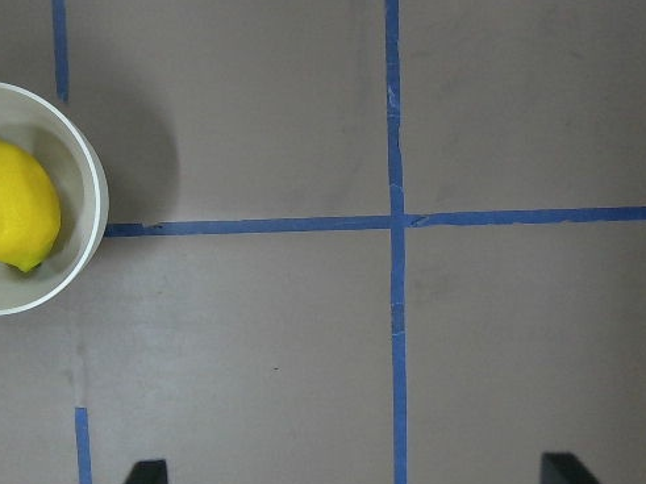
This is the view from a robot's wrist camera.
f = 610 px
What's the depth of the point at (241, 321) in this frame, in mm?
461 mm.
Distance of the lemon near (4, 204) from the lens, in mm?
400 mm.
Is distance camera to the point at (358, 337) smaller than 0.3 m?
Nope.
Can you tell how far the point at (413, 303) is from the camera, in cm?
45.8 cm.
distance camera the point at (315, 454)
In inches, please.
18.4 in.
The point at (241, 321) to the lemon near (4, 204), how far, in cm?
18.2 cm.
